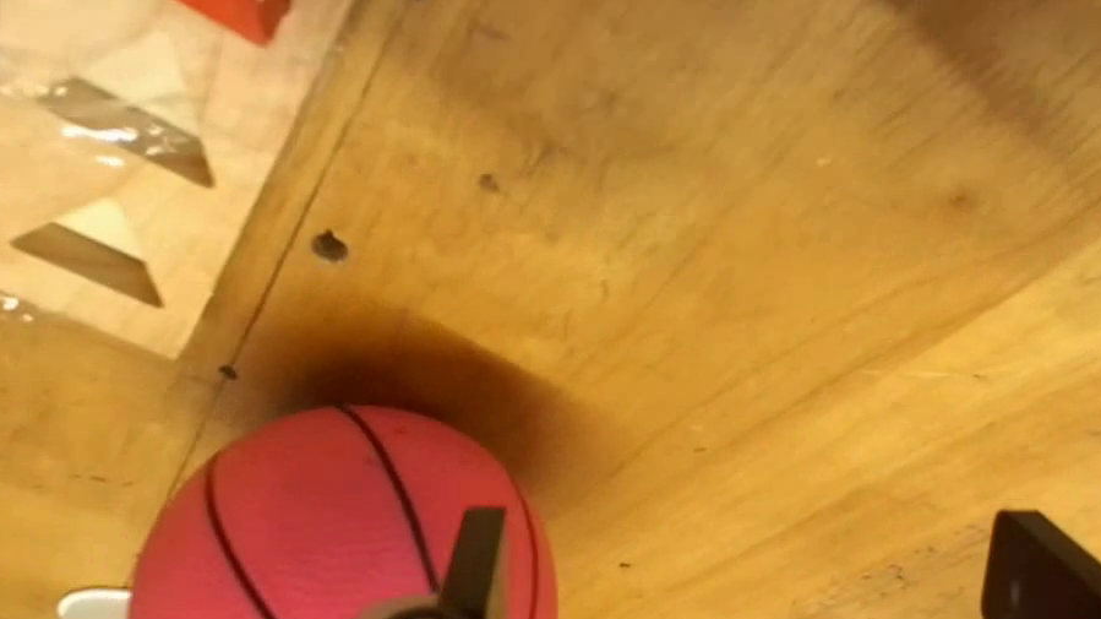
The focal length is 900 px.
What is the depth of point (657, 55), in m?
0.18
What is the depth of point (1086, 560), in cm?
13.5
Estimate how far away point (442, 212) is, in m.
0.21
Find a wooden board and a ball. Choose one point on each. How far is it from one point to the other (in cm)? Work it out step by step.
Wooden board: at (140, 103), depth: about 17.7 cm
Ball: at (303, 532), depth: about 21.4 cm
Offset across the image: about 9.2 cm
Depth offset = 21.4 - 17.7 = 3.7 cm
Straight-line distance = sqrt(offset across the image^2 + depth offset^2) = sqrt(9.2^2 + 3.7^2) = 9.9 cm
